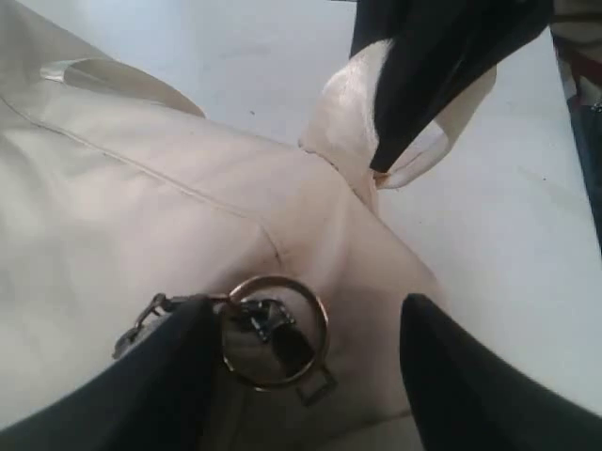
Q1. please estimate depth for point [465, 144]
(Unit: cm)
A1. Estimated at 43.3 cm.

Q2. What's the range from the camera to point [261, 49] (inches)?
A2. Approximately 23.1 in.

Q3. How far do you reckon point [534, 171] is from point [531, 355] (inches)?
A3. They're about 6.8 in apart.

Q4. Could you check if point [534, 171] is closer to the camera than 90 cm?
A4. yes

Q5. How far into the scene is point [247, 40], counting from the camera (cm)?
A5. Close to 60.6 cm.

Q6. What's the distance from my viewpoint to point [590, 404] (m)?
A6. About 0.274 m from the camera.

